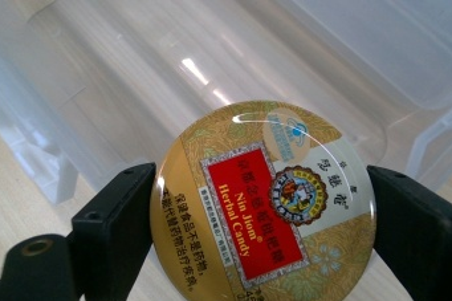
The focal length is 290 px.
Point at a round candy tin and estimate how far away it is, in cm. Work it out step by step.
Pixel: (263, 216)
Edges: (151, 208), (373, 208)
Span in the image = 373 - 151 = 222 px
True span ~ 5.9 cm
Distance from the camera = focal length * true span / span in the image = 290 * 5.9 / 222 = 7.7 cm
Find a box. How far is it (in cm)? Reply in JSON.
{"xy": [105, 72], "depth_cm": 24.9}
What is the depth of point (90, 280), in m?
0.064
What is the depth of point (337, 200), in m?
0.076
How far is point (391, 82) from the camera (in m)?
0.251
